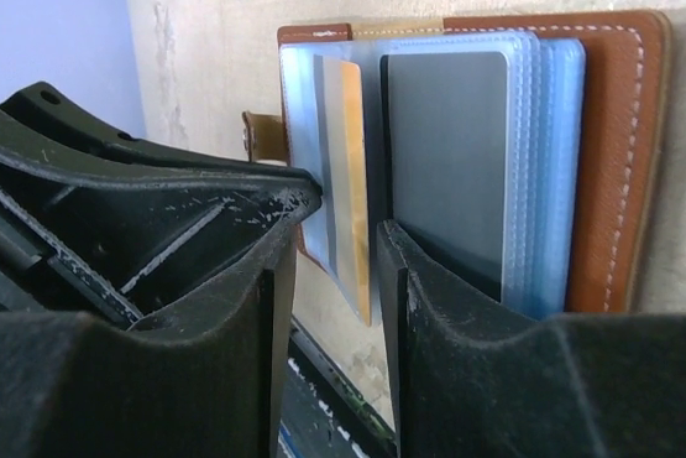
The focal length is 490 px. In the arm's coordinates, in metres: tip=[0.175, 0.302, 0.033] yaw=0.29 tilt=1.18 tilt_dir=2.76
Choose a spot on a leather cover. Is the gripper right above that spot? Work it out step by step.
Leather cover: at (627, 43)
Spot straight below the gripper: (364, 225)
Error right in the picture ~ 0.071 m
Error up in the picture ~ 0.056 m
Picture right, in the arm's axes = (cos(yaw), sin(yaw)) = (cos(0.29), sin(0.29)) = (0.958, 0.286)
Picture up, in the arm's axes = (-sin(yaw), cos(yaw)) = (-0.286, 0.958)
Move = error right * picture right + error up * picture up = 0.071 * (0.958, 0.286) + 0.056 * (-0.286, 0.958) = (0.052, 0.074) m
Goal = tip + move = (0.175, 0.302) + (0.052, 0.074) = (0.227, 0.376) m
Length of the move = sqrt(0.052**2 + 0.074**2) = 0.090 m
Lined up (within 0.02 m)? 0.090 >= 0.02, so no
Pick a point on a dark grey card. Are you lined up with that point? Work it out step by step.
Dark grey card: at (446, 99)
Spot straight below the gripper: (364, 225)
Error right in the picture ~ 0.034 m
Error up in the picture ~ 0.043 m
Picture right, in the arm's axes = (cos(yaw), sin(yaw)) = (cos(0.29), sin(0.29)) = (0.958, 0.286)
Picture up, in the arm's axes = (-sin(yaw), cos(yaw)) = (-0.286, 0.958)
Move = error right * picture right + error up * picture up = 0.034 * (0.958, 0.286) + 0.043 * (-0.286, 0.958) = (0.020, 0.051) m
Goal = tip + move = (0.175, 0.302) + (0.020, 0.051) = (0.195, 0.353) m
Length of the move = sqrt(0.020**2 + 0.051**2) = 0.055 m
Lined up (within 0.02 m)? 0.055 >= 0.02, so no
